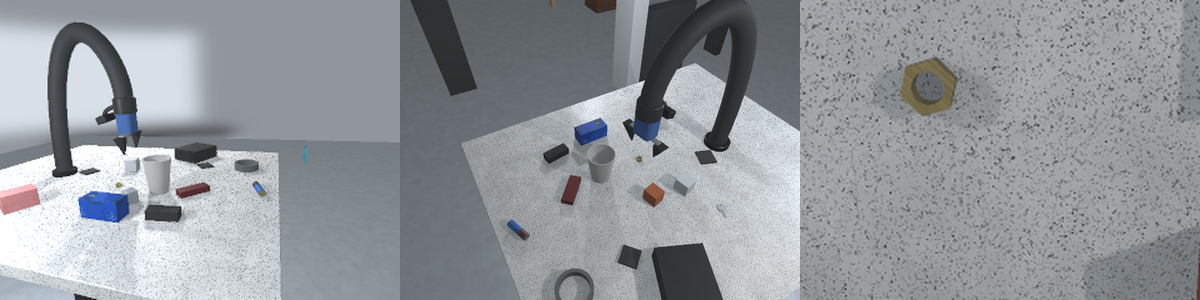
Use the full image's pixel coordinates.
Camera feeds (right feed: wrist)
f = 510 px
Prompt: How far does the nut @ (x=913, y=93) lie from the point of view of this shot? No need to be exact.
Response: 20 centimetres.

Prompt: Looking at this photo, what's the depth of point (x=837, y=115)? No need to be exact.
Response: 21 centimetres.

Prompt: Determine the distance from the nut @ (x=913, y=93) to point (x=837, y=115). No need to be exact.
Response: 4 centimetres.

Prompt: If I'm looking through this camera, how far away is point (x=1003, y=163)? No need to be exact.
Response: 22 centimetres.

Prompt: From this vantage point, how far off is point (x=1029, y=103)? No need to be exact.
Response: 21 centimetres.

